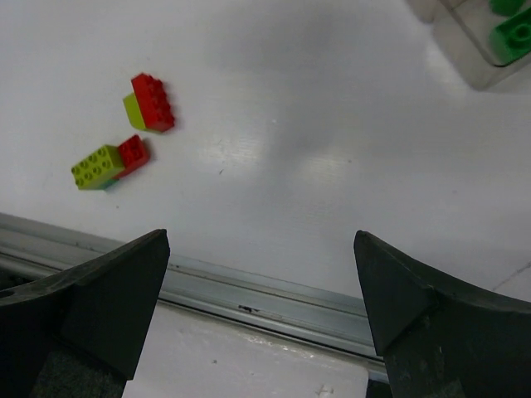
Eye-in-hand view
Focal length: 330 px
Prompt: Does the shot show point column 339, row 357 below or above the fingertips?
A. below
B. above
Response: A

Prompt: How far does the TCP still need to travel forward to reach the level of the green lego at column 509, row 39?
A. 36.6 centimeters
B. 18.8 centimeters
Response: B

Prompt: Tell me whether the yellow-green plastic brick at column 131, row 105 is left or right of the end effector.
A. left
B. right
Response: A

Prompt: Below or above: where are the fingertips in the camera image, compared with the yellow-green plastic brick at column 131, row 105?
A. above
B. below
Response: B

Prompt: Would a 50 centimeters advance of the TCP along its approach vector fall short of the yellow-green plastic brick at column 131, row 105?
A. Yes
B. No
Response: B

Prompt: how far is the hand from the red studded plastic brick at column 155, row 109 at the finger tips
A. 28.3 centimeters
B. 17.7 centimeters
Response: A

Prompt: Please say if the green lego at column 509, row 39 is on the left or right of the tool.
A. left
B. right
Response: B

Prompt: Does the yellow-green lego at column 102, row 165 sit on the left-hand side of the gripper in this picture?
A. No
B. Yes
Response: B

